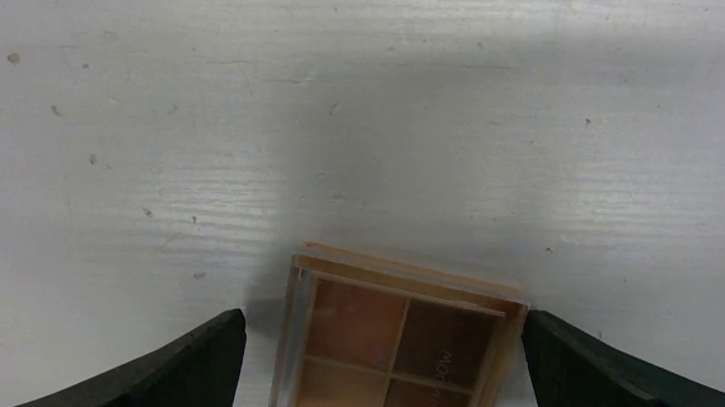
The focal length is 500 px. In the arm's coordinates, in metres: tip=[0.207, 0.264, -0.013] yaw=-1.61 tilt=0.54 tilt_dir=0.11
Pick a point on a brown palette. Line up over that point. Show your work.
Brown palette: at (396, 379)
Going straight down, the gripper lands at: (382, 327)
Offset right in the picture ≈ 0.005 m
Offset up in the picture ≈ -0.016 m
Picture right, in the arm's axes = (cos(yaw), sin(yaw)) = (cos(-1.61), sin(-1.61)) = (-0.039, -0.999)
Picture up, in the arm's axes = (-sin(yaw), cos(yaw)) = (0.999, -0.039)
Move = offset right * picture right + offset up * picture up = 0.005 * (-0.039, -0.999) + (-0.016) * (0.999, -0.039) = (-0.016, -0.004) m
Goal = tip + move = (0.207, 0.264) + (-0.016, -0.004) = (0.191, 0.260) m
Length of the move = sqrt((-0.016)^2 + (-0.004)^2) = 0.016 m
Lined up before the move (within 0.02 m)? 0.016 < 0.02, so yes
